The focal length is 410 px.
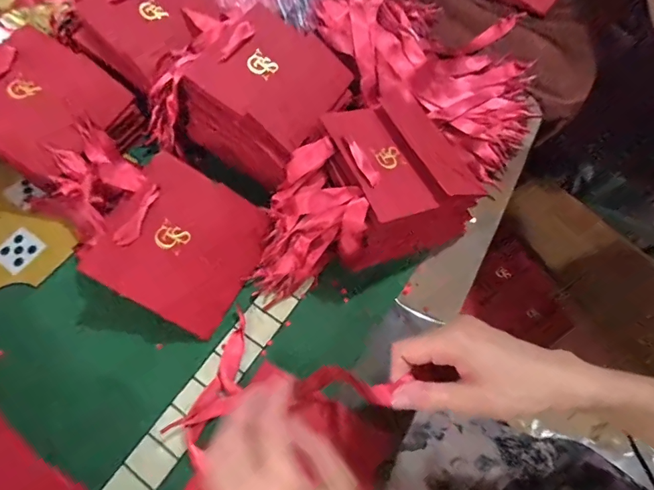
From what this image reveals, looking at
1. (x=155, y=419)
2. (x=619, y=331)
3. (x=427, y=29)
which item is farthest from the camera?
(x=619, y=331)

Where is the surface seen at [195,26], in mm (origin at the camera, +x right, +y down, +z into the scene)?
(-162, -271, 504)

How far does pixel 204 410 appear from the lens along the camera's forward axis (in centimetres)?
38.5

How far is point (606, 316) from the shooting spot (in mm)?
823

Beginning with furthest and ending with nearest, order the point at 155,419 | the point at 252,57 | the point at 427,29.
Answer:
the point at 427,29 → the point at 252,57 → the point at 155,419

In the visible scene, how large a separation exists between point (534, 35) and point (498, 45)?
60 millimetres

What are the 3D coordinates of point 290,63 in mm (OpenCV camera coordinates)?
(-42, -207, 464)

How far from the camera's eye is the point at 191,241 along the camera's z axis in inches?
16.51

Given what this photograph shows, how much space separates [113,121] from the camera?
0.490m

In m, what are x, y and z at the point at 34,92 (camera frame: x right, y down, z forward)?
(-0.326, -0.170, 0.453)

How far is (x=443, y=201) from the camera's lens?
0.393 m

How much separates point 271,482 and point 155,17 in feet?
1.745

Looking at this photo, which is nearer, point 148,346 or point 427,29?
point 148,346

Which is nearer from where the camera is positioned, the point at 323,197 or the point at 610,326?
the point at 323,197

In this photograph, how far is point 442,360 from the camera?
0.970 feet

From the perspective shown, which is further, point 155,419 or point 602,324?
point 602,324

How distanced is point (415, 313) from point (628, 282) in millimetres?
575

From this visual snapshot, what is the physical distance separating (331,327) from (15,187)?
1.376 ft

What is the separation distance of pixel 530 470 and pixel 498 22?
0.610 m

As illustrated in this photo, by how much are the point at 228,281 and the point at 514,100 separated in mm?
427

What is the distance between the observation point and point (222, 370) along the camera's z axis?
1.307ft

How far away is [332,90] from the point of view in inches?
18.55

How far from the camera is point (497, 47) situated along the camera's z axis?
646mm
